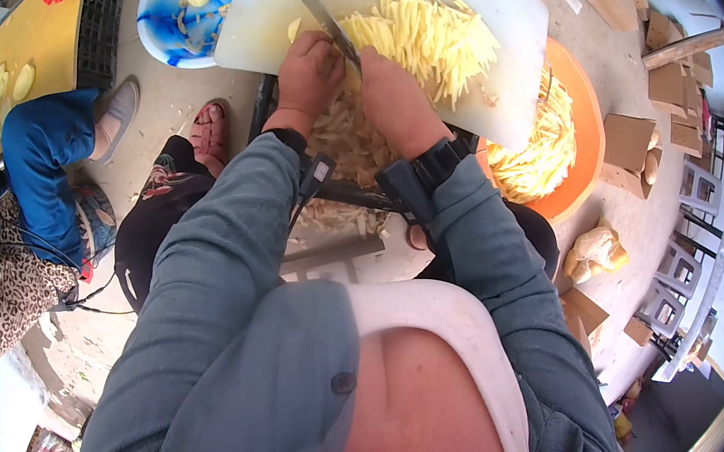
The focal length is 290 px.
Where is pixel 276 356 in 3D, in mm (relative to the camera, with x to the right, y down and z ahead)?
(-49, 76, 148)

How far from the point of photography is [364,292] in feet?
0.723

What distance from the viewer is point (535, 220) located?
341mm

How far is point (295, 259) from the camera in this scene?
2.428ft

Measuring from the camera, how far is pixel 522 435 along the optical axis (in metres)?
0.124

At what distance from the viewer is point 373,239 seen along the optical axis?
77.4 centimetres

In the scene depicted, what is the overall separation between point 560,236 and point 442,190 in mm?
961

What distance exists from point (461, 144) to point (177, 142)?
43.3cm

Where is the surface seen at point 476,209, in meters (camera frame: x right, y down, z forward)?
(0.115, -0.017, 0.273)

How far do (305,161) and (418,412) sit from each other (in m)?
0.297

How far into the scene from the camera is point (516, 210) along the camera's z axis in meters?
0.340

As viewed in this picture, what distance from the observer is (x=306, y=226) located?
2.379 ft

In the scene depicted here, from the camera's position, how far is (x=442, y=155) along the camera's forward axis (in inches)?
10.62

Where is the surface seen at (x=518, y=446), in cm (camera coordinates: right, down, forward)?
(10.1, 13.6, 11.8)

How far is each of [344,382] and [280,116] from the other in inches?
12.22

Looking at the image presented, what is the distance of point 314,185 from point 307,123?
0.277ft

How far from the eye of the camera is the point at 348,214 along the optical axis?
73.3 cm

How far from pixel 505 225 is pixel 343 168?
0.342m
